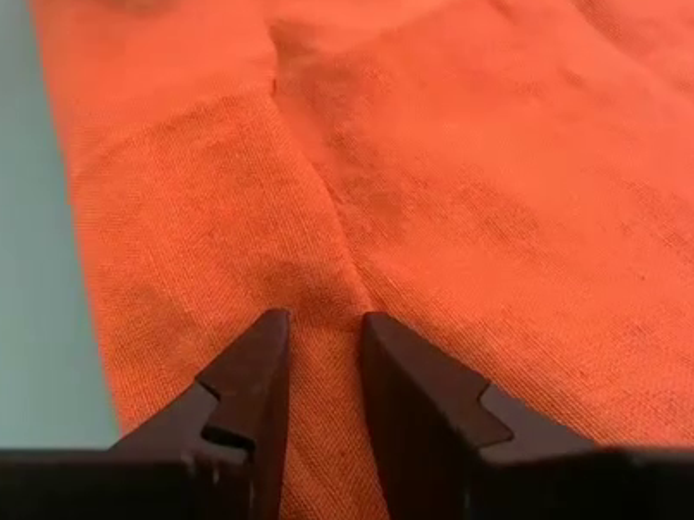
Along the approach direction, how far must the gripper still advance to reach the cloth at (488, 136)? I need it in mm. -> The cloth at (488, 136) is 45 mm ahead.
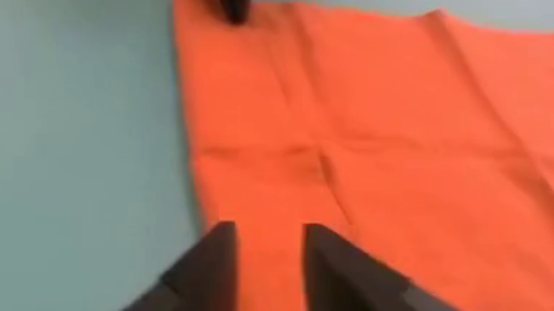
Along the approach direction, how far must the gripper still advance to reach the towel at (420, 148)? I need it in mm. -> The towel at (420, 148) is 115 mm ahead.
